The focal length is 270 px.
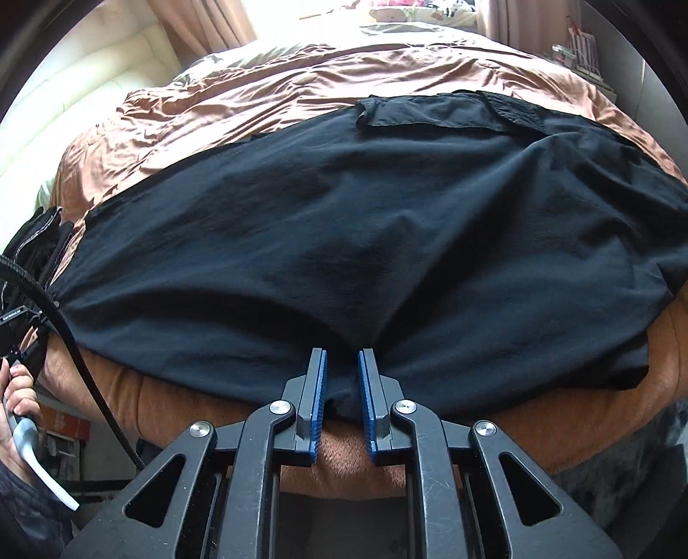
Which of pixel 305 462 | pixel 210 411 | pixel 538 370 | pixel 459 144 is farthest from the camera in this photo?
pixel 459 144

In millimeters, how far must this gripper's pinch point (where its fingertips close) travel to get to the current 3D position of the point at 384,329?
27

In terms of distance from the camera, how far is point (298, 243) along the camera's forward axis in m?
0.157

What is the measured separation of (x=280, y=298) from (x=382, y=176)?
107mm

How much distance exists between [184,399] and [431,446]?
5.76 inches

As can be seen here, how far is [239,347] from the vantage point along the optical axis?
143 millimetres

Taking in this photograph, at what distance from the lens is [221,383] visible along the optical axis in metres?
0.132

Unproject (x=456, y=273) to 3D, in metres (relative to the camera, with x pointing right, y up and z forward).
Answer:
(0.061, 0.010, 0.133)

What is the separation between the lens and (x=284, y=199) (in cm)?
18.0

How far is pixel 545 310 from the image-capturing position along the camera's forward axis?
4.36 inches

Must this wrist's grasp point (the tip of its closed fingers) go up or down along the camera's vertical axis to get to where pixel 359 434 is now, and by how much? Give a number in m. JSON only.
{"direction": "down", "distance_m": 0.028}

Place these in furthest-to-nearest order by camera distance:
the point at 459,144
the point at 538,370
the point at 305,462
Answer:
the point at 459,144
the point at 538,370
the point at 305,462

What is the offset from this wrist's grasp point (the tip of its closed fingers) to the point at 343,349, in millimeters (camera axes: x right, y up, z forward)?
(0, 8, 3)

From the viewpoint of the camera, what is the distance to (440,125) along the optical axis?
0.595ft

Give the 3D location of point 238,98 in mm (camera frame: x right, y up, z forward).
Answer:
(-228, 431, 452)

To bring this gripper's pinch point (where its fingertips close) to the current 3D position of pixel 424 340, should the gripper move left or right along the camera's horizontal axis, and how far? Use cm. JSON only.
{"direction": "right", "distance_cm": 3.9}

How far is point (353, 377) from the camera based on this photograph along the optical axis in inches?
4.91

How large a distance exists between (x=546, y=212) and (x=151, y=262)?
1.008ft

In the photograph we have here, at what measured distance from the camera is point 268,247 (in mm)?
164

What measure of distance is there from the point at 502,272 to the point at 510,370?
2.16 inches

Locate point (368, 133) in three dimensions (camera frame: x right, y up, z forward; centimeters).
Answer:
(2.3, 13.2, 19.4)

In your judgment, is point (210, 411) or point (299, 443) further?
point (210, 411)

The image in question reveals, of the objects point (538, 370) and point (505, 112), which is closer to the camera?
point (538, 370)

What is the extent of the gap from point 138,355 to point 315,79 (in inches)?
20.74

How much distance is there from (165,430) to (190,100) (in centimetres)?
81.6

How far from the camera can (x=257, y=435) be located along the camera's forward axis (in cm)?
6.4

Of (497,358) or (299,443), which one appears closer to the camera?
(299,443)
